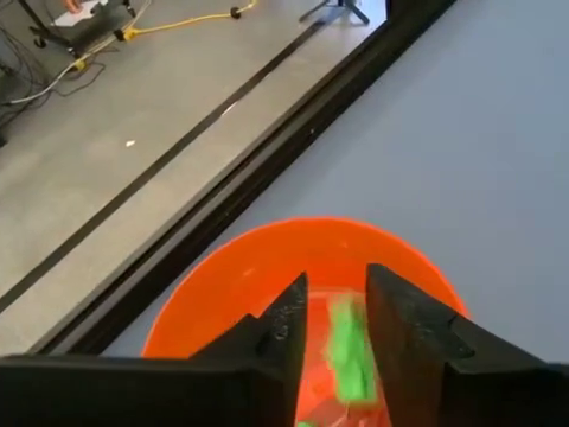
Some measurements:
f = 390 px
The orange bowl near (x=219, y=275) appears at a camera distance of 16.4 centimetres.
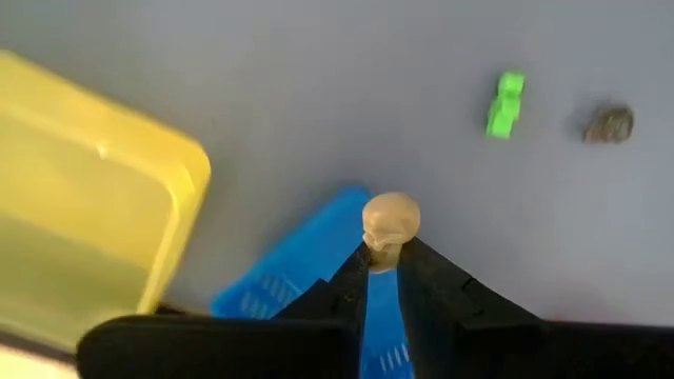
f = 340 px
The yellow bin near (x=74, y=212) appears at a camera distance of 23.0 centimetres.
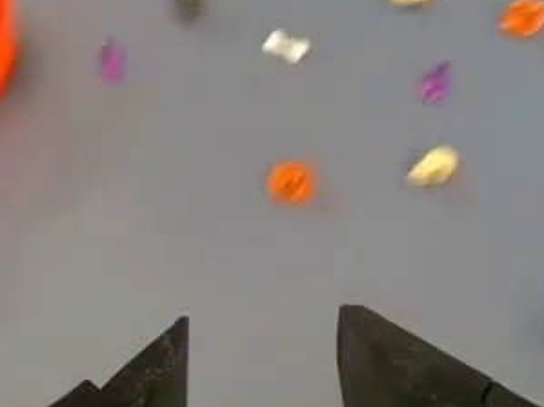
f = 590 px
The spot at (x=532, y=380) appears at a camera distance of 28.3 centimetres.
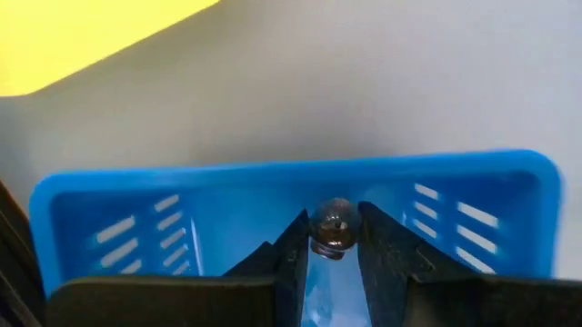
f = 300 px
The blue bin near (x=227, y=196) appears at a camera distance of 11.8 centimetres.
